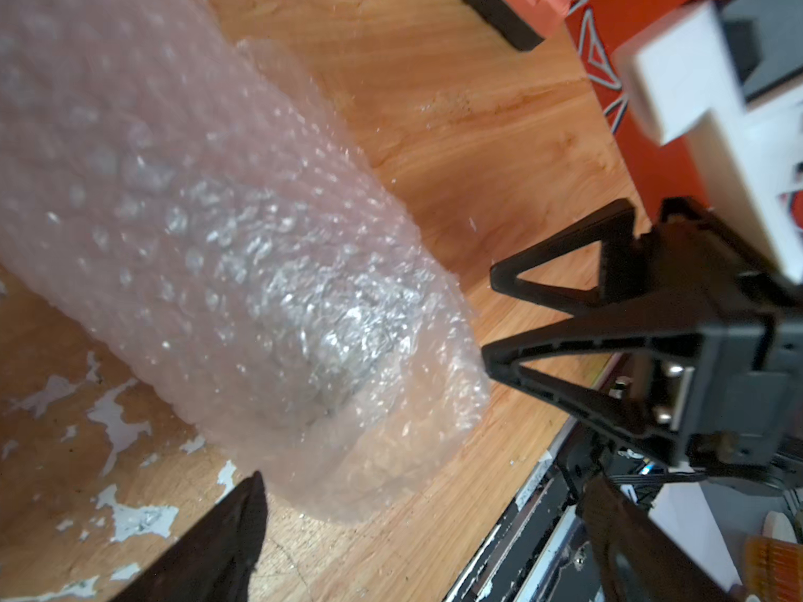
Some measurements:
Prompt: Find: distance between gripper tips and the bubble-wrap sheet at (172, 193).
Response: ~103 millimetres

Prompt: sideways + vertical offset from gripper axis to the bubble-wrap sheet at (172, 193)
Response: left by 69 millimetres and up by 68 millimetres

